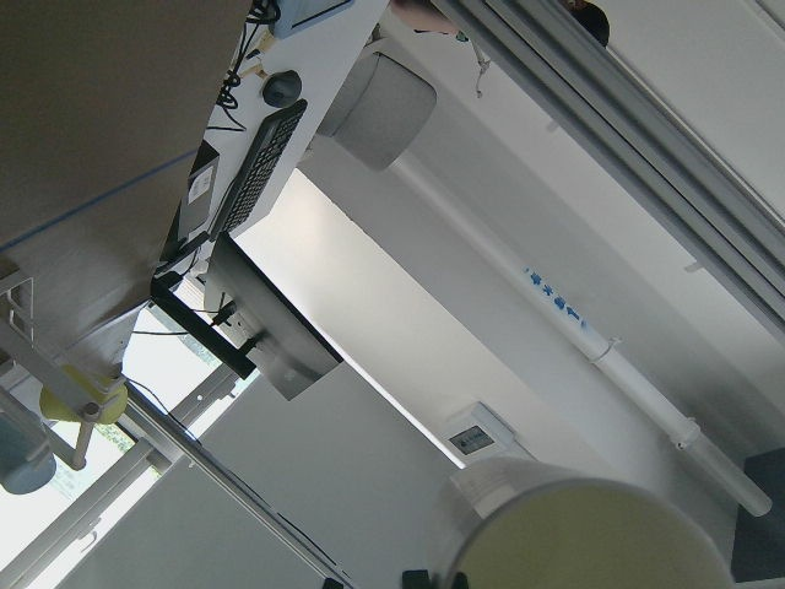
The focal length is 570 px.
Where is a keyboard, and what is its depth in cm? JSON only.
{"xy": [243, 193], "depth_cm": 134.6}
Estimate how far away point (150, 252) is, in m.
0.898
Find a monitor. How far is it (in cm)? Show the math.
Pixel: (292, 355)
Edge pixels: (208, 265), (316, 381)
Size in the image = sqrt((316 - 208)^2 + (381 - 265)^2) = 158 px
Physical size ≈ 31.4 cm
Distance from the camera = focal length * physical size / size in the image = 570 * 31.4 / 158 = 113.3 cm
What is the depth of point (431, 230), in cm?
256.3
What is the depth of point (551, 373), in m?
2.527
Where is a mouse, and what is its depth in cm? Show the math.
Pixel: (282, 88)
Edge pixels: (281, 73), (281, 107)
Size in the image = 107 - 73 = 34 px
Physical size ≈ 6.3 cm
Distance from the camera = focal length * physical size / size in the image = 570 * 6.3 / 34 = 105.6 cm
